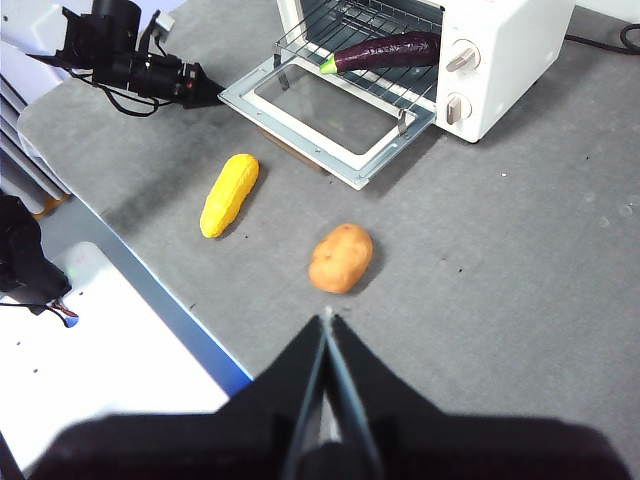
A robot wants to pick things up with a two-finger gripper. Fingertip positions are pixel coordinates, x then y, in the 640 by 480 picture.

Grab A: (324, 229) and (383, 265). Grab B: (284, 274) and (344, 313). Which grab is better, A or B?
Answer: A

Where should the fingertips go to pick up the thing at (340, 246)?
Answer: [[315, 245], [370, 278]]

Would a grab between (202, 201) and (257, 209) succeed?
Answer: Yes

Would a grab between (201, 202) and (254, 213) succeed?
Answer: Yes

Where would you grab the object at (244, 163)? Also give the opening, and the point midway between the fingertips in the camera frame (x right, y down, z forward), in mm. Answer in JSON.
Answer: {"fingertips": [[205, 199], [265, 190]], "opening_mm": 85, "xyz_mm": [-128, -61, 623]}

